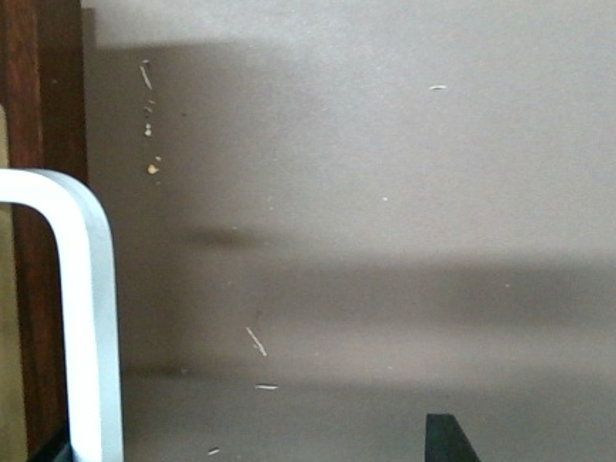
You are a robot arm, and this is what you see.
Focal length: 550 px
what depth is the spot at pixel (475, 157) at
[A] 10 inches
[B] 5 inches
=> [A]
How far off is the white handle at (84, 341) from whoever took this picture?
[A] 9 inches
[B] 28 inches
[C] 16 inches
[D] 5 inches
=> [D]
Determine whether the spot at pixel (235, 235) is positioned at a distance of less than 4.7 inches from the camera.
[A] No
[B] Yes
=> [A]
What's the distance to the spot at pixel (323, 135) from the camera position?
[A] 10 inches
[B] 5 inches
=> [A]
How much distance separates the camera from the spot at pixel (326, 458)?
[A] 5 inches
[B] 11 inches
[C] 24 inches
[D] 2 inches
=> [B]
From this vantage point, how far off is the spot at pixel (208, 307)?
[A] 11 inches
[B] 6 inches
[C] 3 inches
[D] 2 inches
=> [A]
